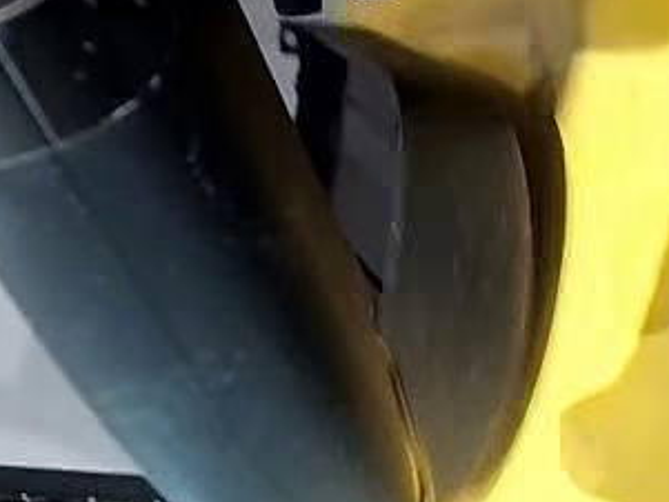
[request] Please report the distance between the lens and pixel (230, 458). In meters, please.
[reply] 0.074 meters
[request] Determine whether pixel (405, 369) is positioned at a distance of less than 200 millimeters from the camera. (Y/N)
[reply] Y
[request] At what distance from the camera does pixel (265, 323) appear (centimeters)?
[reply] 6.7 centimeters
